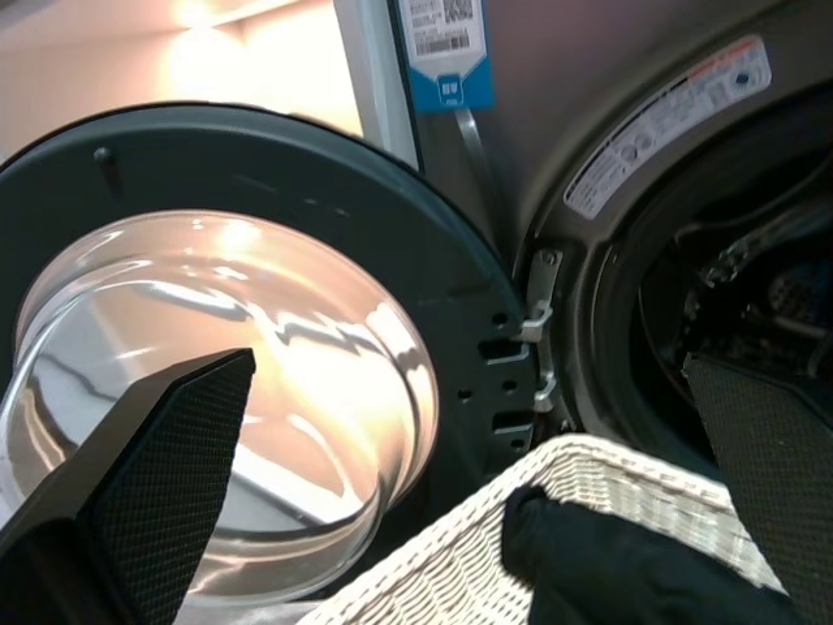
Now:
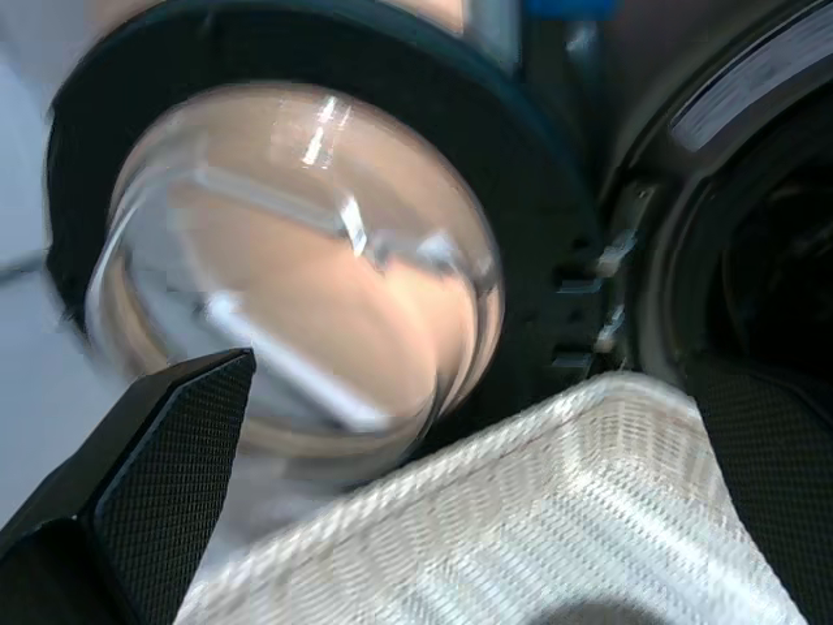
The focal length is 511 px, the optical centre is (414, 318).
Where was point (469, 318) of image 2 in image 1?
[404, 406]
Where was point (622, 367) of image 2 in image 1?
[565, 428]
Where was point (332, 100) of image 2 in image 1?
[236, 215]
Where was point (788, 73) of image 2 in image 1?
[653, 148]
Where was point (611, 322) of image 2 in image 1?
[545, 382]
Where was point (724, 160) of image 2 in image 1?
[617, 226]
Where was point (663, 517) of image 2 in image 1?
hidden
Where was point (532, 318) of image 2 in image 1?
[468, 393]
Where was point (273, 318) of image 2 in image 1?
hidden
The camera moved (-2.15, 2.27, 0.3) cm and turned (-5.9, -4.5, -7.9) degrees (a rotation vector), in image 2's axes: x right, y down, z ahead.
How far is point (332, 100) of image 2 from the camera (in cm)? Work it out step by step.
Same point in image 1: (236, 215)
Lens distortion: small
Corrected for the turn = (236, 215) rotated by (5.9, 4.5, 7.9) degrees = (295, 141)
Shift in y = 141 - 100 = 41 px
Pixels from centre = 141 - 318 = -177 px
Depth = (focal length * move down - pixels from centre * move ahead) / shift = (511 * 2.27 - (-177) * 0.3) / 41 = (1159.97 - (-53.1)) / 41 = 1213.07 / 41 = 29.6 cm
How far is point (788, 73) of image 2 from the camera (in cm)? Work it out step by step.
Same point in image 1: (653, 148)
Lens distortion: small
Corrected for the turn = (653, 148) rotated by (5.9, 4.5, 7.9) degrees = (741, 119)
Shift in x = 741 - 788 = -47 px
Pixels from centre = 741 - 414 = 327 px
Depth = (focal length * move right - pixels from centre * move ahead) / shift = (511 * (-2.15) - 327 * 0.3) / (-47) = (-1098.65 - 98.1) / (-47) = -1196.75 / (-47) = 25.5 cm
